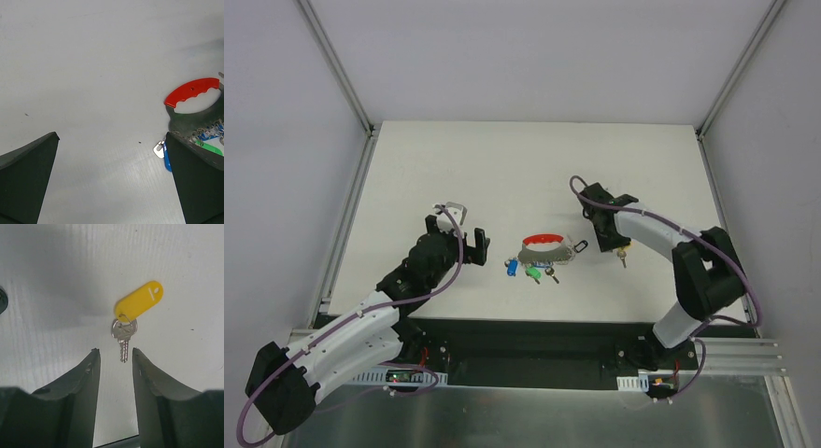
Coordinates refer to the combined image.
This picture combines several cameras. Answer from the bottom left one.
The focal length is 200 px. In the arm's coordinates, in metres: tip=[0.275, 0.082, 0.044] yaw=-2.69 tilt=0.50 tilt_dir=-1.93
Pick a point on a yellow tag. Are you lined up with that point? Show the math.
Yellow tag: at (138, 300)
Going straight down, the gripper lands at: (102, 330)
Offset right in the picture ≈ 0.033 m
Offset up in the picture ≈ 0.024 m
Picture right, in the arm's axes = (cos(yaw), sin(yaw)) = (cos(-2.69), sin(-2.69)) = (-0.900, -0.436)
Picture up, in the arm's axes = (-sin(yaw), cos(yaw)) = (0.436, -0.900)
Move = offset right × picture right + offset up × picture up = 0.033 × (-0.900, -0.436) + 0.024 × (0.436, -0.900) = (-0.019, -0.036) m
Goal = tip + move = (0.275, 0.082) + (-0.019, -0.036) = (0.256, 0.046) m
Length of the move = √((-0.019)² + (-0.036)²) = 0.041 m
Lined up (within 0.02 m)? 0.041 ≥ 0.02, so no
